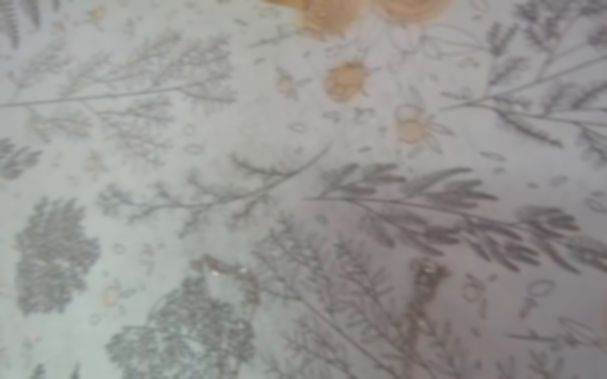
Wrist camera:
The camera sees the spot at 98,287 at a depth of one hundred ninety-seven millimetres.
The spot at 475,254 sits one hundred eighty-nine millimetres from the camera.
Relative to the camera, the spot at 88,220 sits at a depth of two hundred five millimetres.
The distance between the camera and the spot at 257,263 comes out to one hundred ninety-four millimetres.
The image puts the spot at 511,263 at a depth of one hundred eighty-eight millimetres.
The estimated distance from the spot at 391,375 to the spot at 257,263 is sixty-nine millimetres.
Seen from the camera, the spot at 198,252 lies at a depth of one hundred ninety-seven millimetres.
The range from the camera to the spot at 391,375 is one hundred eighty-one millimetres.
